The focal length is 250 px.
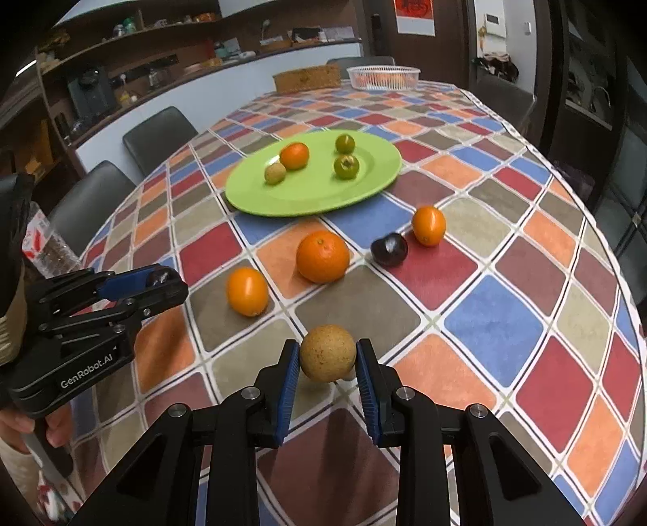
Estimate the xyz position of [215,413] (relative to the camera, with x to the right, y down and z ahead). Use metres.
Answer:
(-0.039, 0.047, 0.072)

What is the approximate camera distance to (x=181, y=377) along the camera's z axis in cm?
15.9

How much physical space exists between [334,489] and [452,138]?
48.9 centimetres

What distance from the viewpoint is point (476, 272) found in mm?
179

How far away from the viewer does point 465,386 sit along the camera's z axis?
0.425ft

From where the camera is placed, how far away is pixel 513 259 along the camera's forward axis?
180mm

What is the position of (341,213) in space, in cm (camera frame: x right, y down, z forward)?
(1.4, -6.5, 24.3)

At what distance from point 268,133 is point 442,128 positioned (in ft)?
1.16

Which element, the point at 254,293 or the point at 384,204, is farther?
the point at 384,204

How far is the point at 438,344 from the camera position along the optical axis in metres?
0.15

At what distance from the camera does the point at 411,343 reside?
15.5 centimetres

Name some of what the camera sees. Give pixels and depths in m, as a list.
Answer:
- tan round fruit (328, 353): 0.109 m
- green plate (372, 178): 0.252 m

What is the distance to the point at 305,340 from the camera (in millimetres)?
118

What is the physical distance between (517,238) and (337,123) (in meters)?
0.40

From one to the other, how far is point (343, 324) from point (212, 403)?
0.11m

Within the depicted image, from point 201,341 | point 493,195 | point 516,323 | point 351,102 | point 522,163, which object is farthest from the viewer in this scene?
point 351,102

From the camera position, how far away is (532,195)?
23.3 centimetres

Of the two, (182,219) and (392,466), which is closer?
(392,466)
